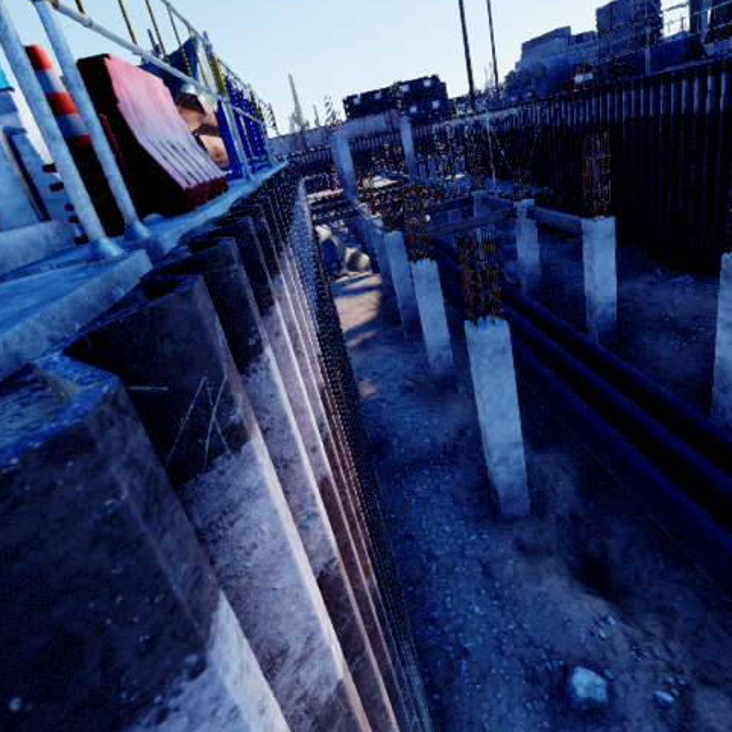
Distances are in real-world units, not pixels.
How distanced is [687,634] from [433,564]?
4.19 metres

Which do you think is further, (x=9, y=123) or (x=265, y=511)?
(x=9, y=123)

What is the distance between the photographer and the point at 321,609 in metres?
1.40

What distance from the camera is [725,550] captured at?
22.1 feet

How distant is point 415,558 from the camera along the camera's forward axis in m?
9.67

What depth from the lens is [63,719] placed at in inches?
20.1

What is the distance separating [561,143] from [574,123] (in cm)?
160

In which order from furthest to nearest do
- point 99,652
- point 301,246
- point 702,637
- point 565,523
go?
point 565,523, point 702,637, point 301,246, point 99,652

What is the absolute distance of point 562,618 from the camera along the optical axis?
7.96 meters

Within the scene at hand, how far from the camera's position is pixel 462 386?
15.7 m

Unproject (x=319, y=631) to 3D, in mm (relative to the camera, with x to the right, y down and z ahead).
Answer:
(-123, 713, 1354)

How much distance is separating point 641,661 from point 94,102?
30.5ft

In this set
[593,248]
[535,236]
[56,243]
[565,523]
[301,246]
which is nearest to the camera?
[56,243]

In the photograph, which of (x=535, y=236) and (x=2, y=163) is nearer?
(x=2, y=163)

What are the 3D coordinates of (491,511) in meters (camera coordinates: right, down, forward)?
(2.65, 3.01, 10.28)

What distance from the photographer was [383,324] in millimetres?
23304

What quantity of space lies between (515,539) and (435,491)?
2.15m

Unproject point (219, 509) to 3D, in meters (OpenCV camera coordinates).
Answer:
(-0.31, 0.30, 1.05)

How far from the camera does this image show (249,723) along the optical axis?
72 cm

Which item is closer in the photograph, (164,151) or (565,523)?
(164,151)

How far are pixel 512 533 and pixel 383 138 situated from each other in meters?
55.9

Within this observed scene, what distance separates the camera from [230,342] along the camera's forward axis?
1434 mm

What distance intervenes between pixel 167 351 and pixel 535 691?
8278mm
